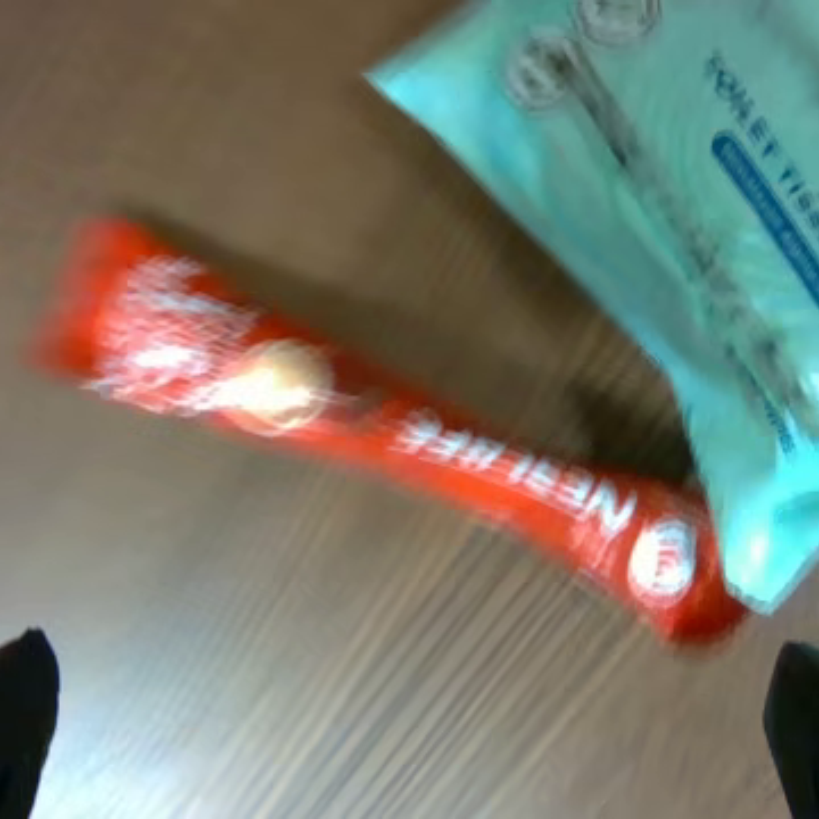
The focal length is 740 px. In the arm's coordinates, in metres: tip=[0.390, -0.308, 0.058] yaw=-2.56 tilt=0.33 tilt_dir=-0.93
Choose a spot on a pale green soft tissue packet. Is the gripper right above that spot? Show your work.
Pale green soft tissue packet: pixel (683, 133)
Going straight down, the gripper lands at: (418, 539)
Error right in the image ~ 0.045 m
Error up in the image ~ 0.078 m
Image right, in the arm's axes = (cos(yaw), sin(yaw)) = (cos(-2.56), sin(-2.56)) = (-0.836, -0.549)
Image up, in the arm's axes = (-sin(yaw), cos(yaw)) = (0.549, -0.836)
Move = error right * image right + error up * image up = 0.045 * (-0.836, -0.549) + 0.078 * (0.549, -0.836) = (0.005, -0.090) m
Goal = tip + move = (0.390, -0.308) + (0.005, -0.090) = (0.395, -0.398) m
Distance to move = sqrt(0.005**2 + (-0.090)**2) = 0.090 m
Lined up (within 0.02 m)? 0.090 >= 0.02, so no
